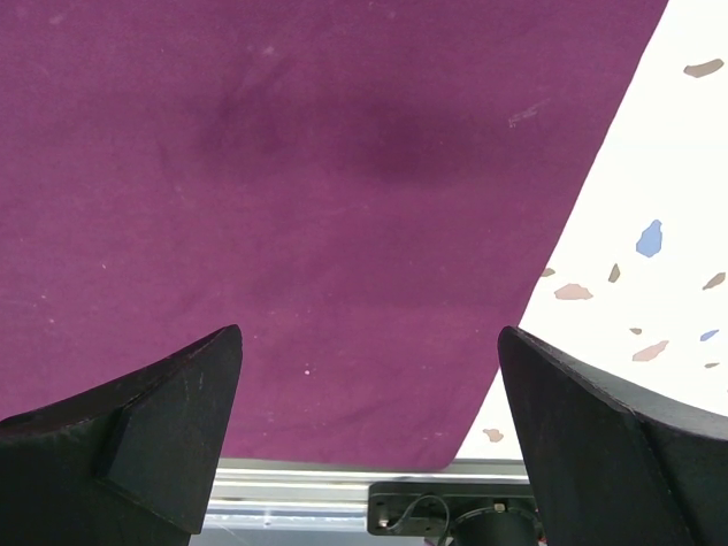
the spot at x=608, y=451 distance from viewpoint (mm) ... 78
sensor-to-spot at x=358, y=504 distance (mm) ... 359
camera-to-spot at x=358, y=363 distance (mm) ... 257
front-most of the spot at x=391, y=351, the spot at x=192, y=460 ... spot at x=192, y=460
